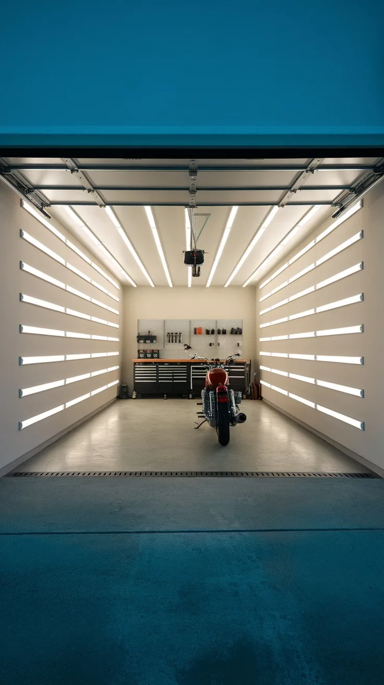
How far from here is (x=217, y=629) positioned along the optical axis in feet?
4.89

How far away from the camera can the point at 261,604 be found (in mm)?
1640

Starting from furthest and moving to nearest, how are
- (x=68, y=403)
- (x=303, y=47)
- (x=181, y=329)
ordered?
1. (x=181, y=329)
2. (x=68, y=403)
3. (x=303, y=47)

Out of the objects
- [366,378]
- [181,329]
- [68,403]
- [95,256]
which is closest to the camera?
[366,378]

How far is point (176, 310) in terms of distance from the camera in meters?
10.1

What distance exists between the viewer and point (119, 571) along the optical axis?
1.87 m

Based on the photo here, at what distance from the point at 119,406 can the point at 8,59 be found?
6.97 m

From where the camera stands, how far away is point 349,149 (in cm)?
187

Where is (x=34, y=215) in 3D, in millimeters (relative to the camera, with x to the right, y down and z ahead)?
(-1843, -1488, 4238)

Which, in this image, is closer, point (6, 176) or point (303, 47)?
point (303, 47)

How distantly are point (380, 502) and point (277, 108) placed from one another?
2763 mm

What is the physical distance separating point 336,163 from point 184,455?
3340 mm

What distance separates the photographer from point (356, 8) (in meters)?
1.68

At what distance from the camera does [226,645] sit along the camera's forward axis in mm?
1407

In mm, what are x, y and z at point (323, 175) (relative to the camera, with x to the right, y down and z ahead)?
(1292, -1639, 3547)

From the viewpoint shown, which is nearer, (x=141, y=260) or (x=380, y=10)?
(x=380, y=10)

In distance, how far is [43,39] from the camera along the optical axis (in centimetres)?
166

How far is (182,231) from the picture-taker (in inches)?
214

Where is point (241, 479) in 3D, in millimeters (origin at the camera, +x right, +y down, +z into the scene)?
(454, 1247, 3295)

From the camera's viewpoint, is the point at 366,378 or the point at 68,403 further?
the point at 68,403

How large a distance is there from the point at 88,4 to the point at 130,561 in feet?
9.12

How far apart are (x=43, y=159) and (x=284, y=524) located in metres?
3.57

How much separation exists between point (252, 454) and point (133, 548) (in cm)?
231
